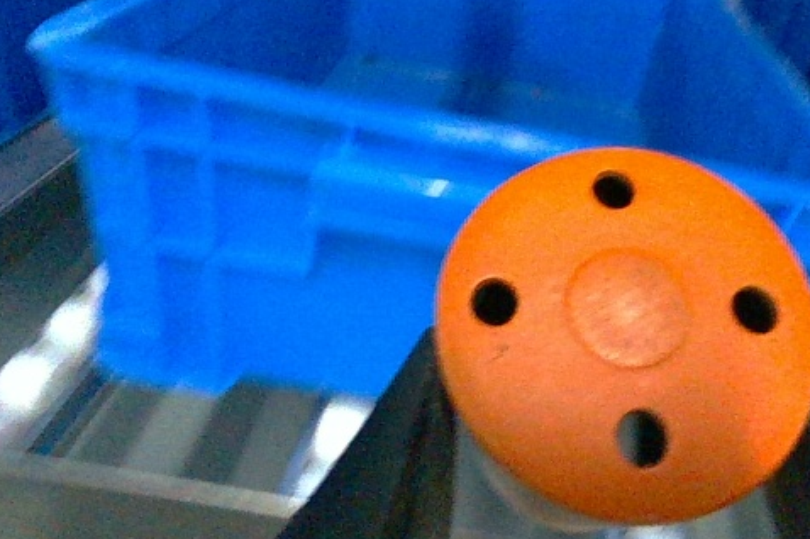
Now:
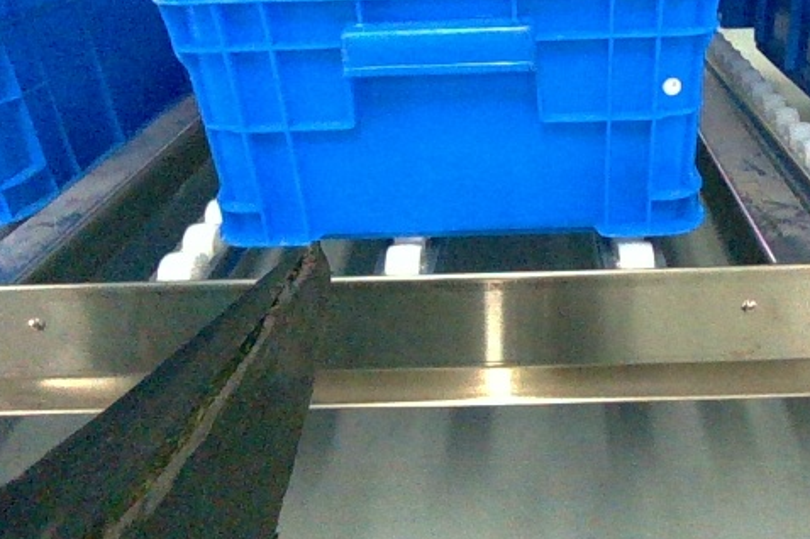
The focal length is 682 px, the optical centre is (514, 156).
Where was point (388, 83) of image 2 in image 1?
[371, 234]
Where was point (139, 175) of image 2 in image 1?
[18, 201]
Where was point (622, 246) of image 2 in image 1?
hidden
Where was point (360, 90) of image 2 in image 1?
[326, 234]
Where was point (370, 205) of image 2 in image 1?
[311, 367]
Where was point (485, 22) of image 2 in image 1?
hidden
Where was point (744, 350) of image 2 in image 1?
out of view
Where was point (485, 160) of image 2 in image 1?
hidden
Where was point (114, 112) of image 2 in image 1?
[5, 90]
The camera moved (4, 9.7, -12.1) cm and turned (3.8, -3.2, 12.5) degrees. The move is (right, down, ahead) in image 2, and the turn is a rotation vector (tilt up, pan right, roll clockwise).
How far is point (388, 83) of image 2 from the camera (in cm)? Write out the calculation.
In image 1: (371, 234)
Lens distortion: small
Without the rotation = (371, 234) rotated by (-3.8, 3.2, -12.5) degrees = (434, 304)
Parallax in y = 304 − 83 = 221 px
Pixels from centre = 304 − 156 = 148 px
Depth = (focal length × move down − pixels from centre × move ahead) / parallax = (682 × 9.7 − 148 × (-12.1)) / 221 = (6615.4 − (-1790.8)) / 221 = 8406.2 / 221 = 38.0 cm
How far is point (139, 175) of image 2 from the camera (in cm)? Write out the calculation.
In image 1: (18, 201)
Lens distortion: small
Without the rotation = (18, 201) rotated by (-3.8, 3.2, -12.5) degrees = (94, 344)
Parallax in y = 344 − 175 = 169 px
Pixels from centre = 344 − 156 = 188 px
Depth = (focal length × move down − pixels from centre × move ahead) / parallax = (682 × 9.7 − 188 × (-12.1)) / 169 = (6615.4 − (-2274.8)) / 169 = 8890.2 / 169 = 52.6 cm
